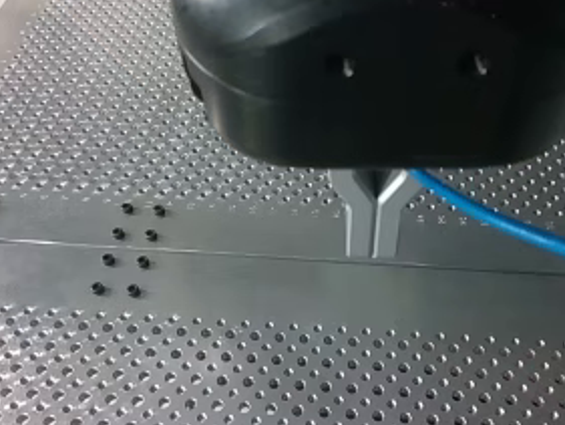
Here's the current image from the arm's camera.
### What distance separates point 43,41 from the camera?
0.772 m

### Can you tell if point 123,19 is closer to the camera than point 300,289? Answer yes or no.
No

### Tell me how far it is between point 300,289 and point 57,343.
0.199 m

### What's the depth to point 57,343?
0.500 m

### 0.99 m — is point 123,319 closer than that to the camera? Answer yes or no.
Yes

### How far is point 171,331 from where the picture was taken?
0.501 m

